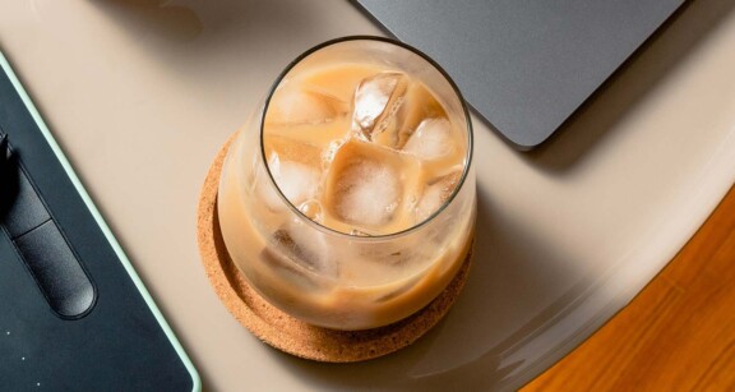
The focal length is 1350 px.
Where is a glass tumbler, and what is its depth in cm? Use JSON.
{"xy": [340, 252], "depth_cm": 45.1}
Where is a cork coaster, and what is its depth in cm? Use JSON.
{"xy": [296, 328], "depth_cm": 51.4}
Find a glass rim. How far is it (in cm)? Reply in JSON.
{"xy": [402, 46], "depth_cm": 47.5}
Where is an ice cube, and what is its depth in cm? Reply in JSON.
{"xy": [368, 185], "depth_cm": 47.2}
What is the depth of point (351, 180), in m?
0.471
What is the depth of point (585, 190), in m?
0.555
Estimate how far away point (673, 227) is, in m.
0.549
